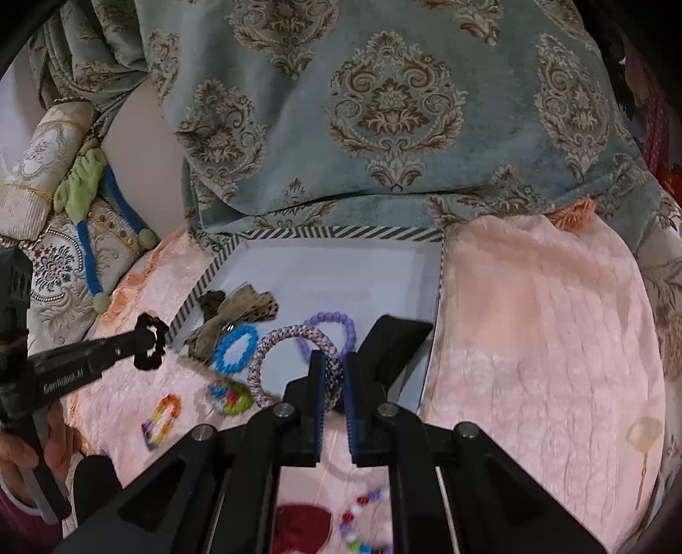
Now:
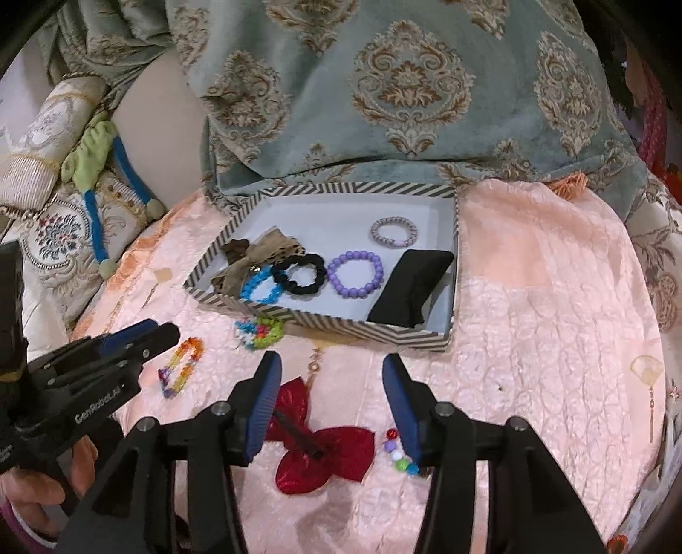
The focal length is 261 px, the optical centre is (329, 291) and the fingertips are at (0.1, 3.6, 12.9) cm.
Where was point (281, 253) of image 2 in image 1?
[254, 311]
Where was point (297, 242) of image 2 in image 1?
[271, 297]
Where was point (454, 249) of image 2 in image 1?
[434, 315]
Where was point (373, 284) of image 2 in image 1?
[343, 354]
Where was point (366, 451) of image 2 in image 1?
[322, 532]
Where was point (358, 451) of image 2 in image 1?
[314, 530]
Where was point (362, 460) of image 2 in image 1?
[317, 539]
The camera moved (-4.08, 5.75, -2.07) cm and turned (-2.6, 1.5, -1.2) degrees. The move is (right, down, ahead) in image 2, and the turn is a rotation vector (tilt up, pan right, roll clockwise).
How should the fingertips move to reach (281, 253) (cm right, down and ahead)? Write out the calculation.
Same point in image 1: (254, 311)
Lens distortion: small
Without the rotation = (254, 311) rotated by (2.6, -1.5, 1.2) degrees = (246, 298)
Shift in y = 298 - 253 = 45 px
Pixels from centre = 298 - 291 = 7 px
Depth = (focal length * move down - pixels from centre * move ahead) / shift = (261 * 5.75 - 7 * (-2.07)) / 45 = (1500.75 - (-14.49)) / 45 = 1515.24 / 45 = 33.7 cm
Right of the camera = (x - centre x) * depth / focal length = (281 - 329) * 33.7 / 261 = -6.2 cm
Down from the camera = (y - centre y) * depth / focal length = (253 - 291) * 33.7 / 261 = -4.9 cm
From the fingertips = (right, down, depth) - fingertips = (-6.2, -4.9, 33.7) - (0.1, 3.6, 12.9) = (-6.3, -8.5, 20.8) cm
If I closed now, would that point be between the fingertips? no
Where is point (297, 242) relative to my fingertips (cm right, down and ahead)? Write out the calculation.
Same point in image 1: (271, 297)
Lens distortion: small
Without the rotation = (271, 297) rotated by (2.6, -1.5, 1.2) degrees = (264, 284)
Shift in y = 284 - 242 = 42 px
Pixels from centre = 284 - 291 = -7 px
Depth = (focal length * move down - pixels from centre * move ahead) / shift = (261 * 5.75 - (-7) * (-2.07)) / 42 = (1500.75 - 14.49) / 42 = 1486.26 / 42 = 35.4 cm
Right of the camera = (x - centre x) * depth / focal length = (297 - 329) * 35.4 / 261 = -4.3 cm
Down from the camera = (y - centre y) * depth / focal length = (242 - 291) * 35.4 / 261 = -6.6 cm
From the fingertips = (right, down, depth) - fingertips = (-4.3, -6.6, 35.4) - (0.1, 3.6, 12.9) = (-4.4, -10.2, 22.5) cm
If I closed now, would that point be between the fingertips? no
